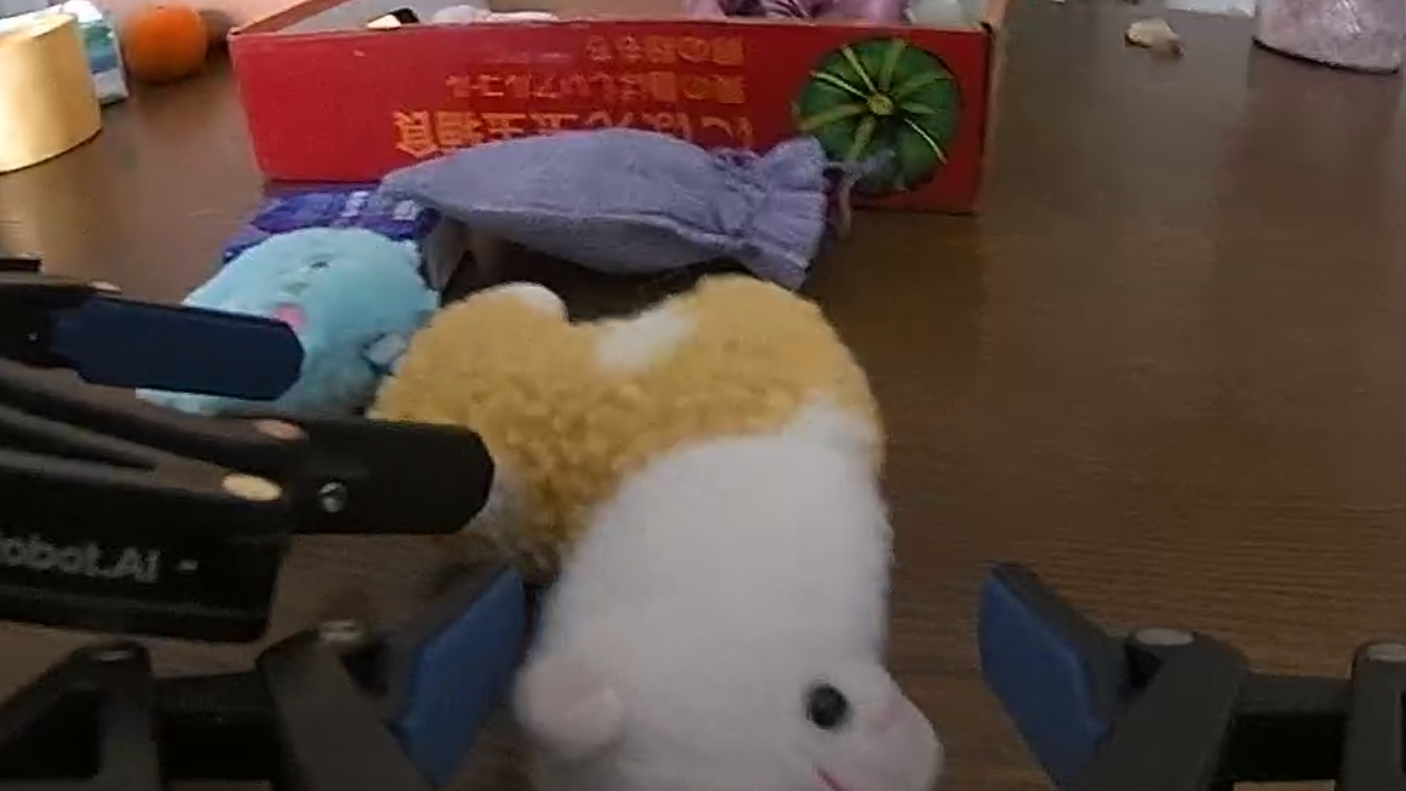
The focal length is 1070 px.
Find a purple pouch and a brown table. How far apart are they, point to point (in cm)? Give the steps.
Purple pouch: pixel (624, 202), depth ≈ 31.7 cm
Brown table: pixel (1253, 303), depth ≈ 31.8 cm
Difference across the image ≈ 20.3 cm
Depth difference = 31.8 - 31.7 = 0.1 cm
Straight-line distance = √(difference across the image² + depth difference²) = √(20.3² + 0.1²) = 20.3 cm
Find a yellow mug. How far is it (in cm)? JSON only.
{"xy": [16, 96], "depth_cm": 50.9}
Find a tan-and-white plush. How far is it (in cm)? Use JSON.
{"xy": [710, 528], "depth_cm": 16.0}
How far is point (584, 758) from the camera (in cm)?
13.6
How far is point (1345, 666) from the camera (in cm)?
18.4
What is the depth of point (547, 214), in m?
0.31
